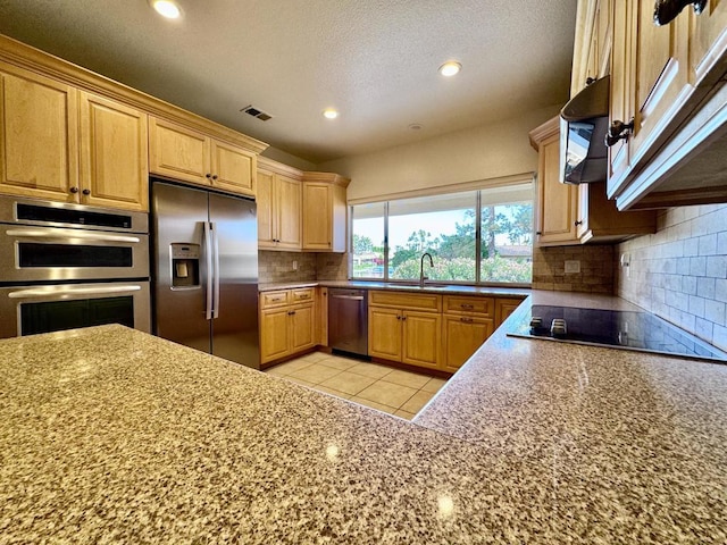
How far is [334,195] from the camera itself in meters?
3.99

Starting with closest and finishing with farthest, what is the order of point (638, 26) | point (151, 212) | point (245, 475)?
1. point (245, 475)
2. point (638, 26)
3. point (151, 212)

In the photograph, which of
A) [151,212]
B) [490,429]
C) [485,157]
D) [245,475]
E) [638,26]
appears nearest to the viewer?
[245,475]

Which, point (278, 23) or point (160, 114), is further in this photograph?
point (160, 114)

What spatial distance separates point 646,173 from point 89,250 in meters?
2.61

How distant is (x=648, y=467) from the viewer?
15.6 inches

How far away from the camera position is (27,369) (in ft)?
2.39

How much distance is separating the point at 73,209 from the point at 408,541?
8.08 feet

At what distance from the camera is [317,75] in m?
2.34

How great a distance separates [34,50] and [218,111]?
1337mm

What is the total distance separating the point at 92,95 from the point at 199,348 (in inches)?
72.2

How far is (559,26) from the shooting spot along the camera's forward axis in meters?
1.86

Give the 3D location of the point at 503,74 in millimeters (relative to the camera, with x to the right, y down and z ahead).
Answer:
(1064, -1503, 2320)

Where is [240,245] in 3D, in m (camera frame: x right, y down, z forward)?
(-1.11, -0.24, 2.76)

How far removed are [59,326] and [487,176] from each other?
3.64 m

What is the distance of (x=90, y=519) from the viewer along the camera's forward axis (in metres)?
0.28

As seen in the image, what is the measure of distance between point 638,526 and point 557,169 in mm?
2687

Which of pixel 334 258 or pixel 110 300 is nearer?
pixel 110 300

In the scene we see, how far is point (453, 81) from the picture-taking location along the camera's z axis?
2404 millimetres

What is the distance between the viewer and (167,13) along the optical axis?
1.73m

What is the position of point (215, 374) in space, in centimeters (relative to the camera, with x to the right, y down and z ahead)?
(-34, 23, 70)

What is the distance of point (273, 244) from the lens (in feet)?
11.7

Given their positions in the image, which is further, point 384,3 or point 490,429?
point 384,3
